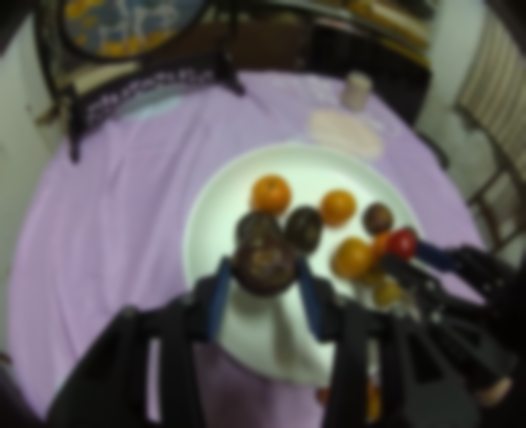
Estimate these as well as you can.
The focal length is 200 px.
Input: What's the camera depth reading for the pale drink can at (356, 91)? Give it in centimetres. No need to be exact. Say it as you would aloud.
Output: thirty-seven centimetres
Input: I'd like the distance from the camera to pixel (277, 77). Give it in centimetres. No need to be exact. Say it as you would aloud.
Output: forty-seven centimetres
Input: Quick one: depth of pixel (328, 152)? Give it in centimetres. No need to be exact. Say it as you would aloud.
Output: twenty-four centimetres
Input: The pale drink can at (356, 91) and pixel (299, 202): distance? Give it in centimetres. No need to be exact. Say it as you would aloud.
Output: thirty-four centimetres
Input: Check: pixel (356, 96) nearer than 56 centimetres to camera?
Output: yes
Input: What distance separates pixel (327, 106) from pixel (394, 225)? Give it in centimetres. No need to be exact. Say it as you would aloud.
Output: thirty-two centimetres
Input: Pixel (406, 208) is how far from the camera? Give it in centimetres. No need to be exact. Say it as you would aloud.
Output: twenty-one centimetres
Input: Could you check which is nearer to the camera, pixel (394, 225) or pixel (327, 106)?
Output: pixel (394, 225)
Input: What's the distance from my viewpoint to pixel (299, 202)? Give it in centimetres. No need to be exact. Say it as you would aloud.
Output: twenty-three centimetres
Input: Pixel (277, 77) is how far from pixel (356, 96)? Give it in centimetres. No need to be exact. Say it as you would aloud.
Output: twenty-two centimetres
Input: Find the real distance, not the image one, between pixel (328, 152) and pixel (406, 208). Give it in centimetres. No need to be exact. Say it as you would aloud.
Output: twelve centimetres
